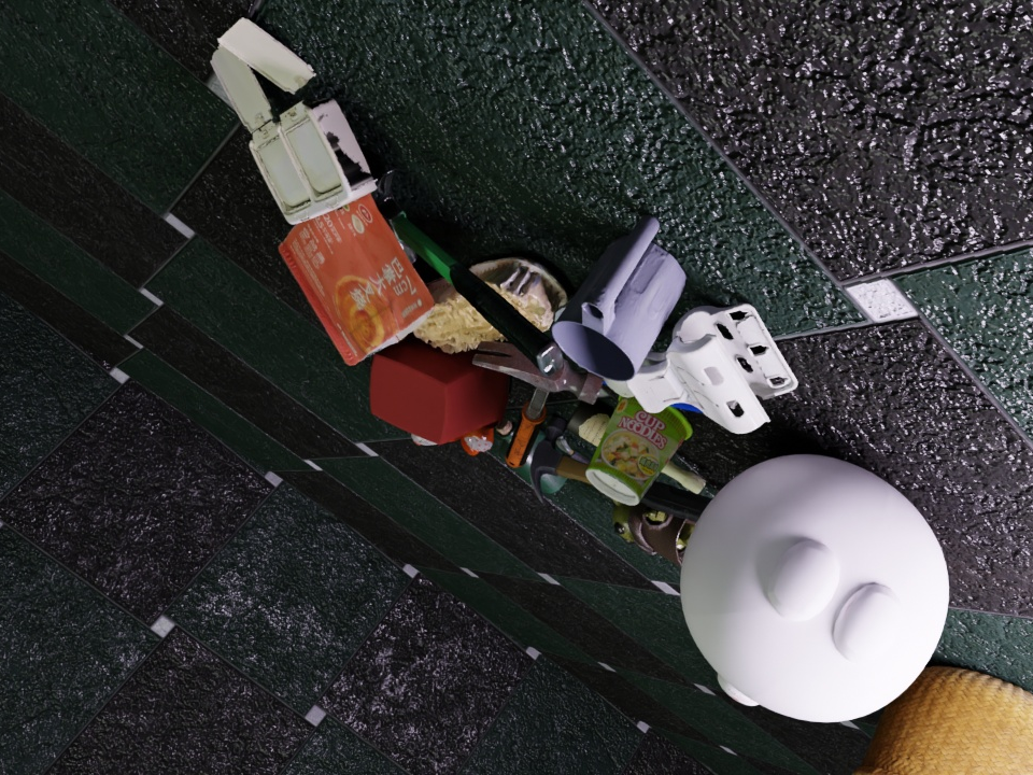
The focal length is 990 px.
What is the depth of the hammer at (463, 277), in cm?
95.2
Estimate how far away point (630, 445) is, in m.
1.202
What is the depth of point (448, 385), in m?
1.189
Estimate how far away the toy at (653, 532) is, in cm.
138.6
